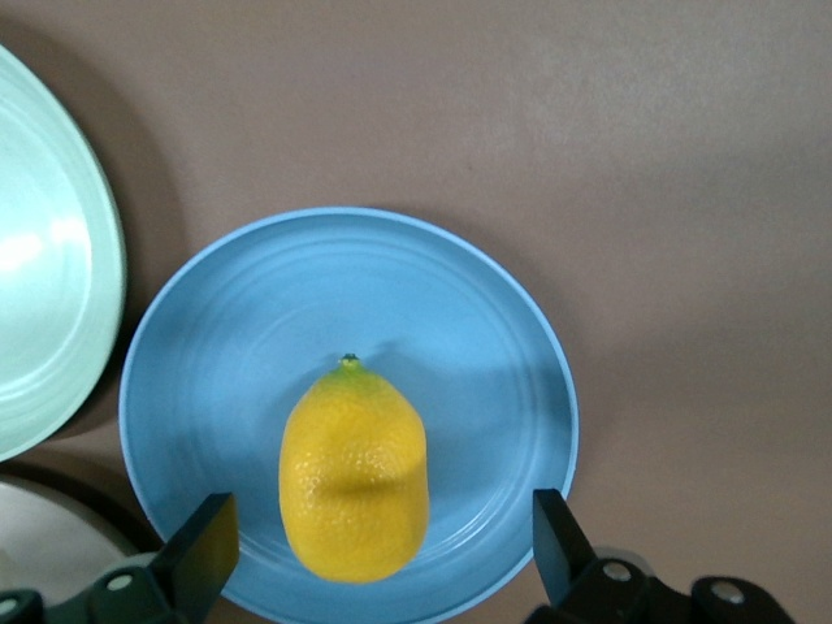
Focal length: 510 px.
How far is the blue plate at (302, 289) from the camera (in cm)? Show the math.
Physical size ≈ 19.1 cm
Opposite edges: (121, 415), (576, 415)
Apparent size = 576 − 121 = 455 px
Depth = focal length × physical size / apparent size = 510 × 19.1 / 455 = 21.4 cm
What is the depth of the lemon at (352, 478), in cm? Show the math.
Physical size ≈ 8.5 cm
Opposite edges: (347, 355), (358, 582)
Apparent size = √((358 − 347)² + (582 − 355)²) = 227 px
Depth = focal length × physical size / apparent size = 510 × 8.5 / 227 = 19.1 cm
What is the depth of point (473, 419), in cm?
22.5
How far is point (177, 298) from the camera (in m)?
0.205
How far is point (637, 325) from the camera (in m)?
0.226
